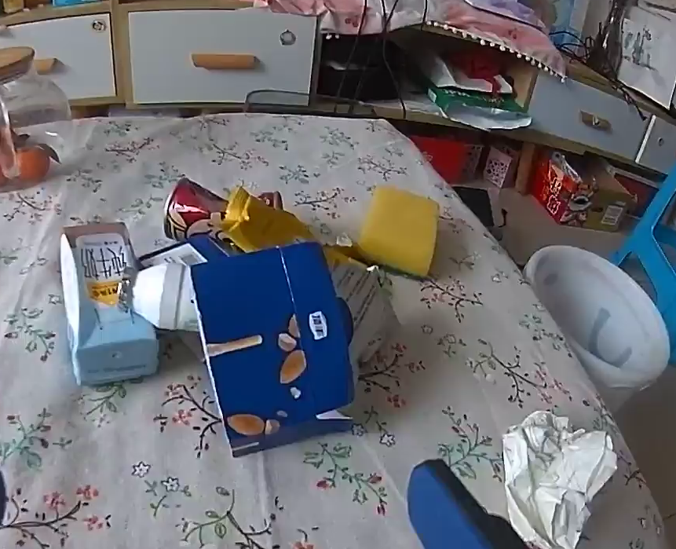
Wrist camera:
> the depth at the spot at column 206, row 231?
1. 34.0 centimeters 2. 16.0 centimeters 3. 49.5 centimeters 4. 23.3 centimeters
1. 34.0 centimeters
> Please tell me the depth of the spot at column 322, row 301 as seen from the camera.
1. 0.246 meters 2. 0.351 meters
1. 0.246 meters
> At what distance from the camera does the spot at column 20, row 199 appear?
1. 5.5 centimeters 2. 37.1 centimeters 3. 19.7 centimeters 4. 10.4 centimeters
2. 37.1 centimeters
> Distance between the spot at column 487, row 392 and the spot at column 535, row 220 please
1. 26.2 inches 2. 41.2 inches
2. 41.2 inches
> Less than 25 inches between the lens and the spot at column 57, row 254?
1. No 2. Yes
2. Yes
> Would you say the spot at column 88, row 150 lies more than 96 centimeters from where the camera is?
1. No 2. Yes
1. No
